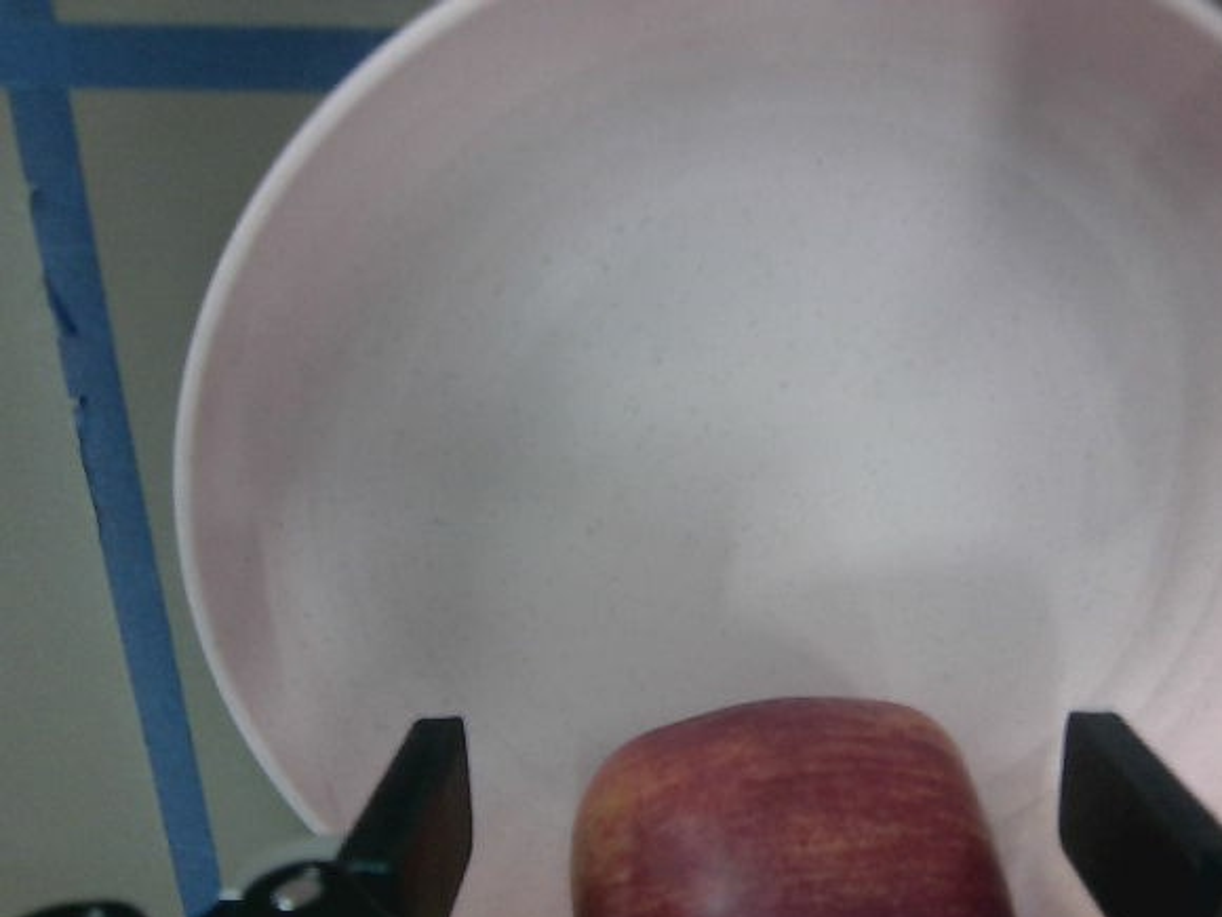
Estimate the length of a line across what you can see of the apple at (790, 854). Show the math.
Physical size ≈ 5.5 cm
Opposite edges: (574, 854), (995, 854)
Size in pixels = 995 - 574 = 421 px
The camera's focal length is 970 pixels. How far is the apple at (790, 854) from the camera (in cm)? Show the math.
Depth = focal length × physical size / size in pixels = 970 × 5.5 / 421 = 12.7 cm
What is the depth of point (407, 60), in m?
0.131
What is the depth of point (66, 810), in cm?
19.7
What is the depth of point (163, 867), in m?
0.204
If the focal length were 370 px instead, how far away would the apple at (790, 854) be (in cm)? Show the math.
Depth = focal length × physical size / size in pixels = 370 × 5.5 / 421 = 4.8 cm
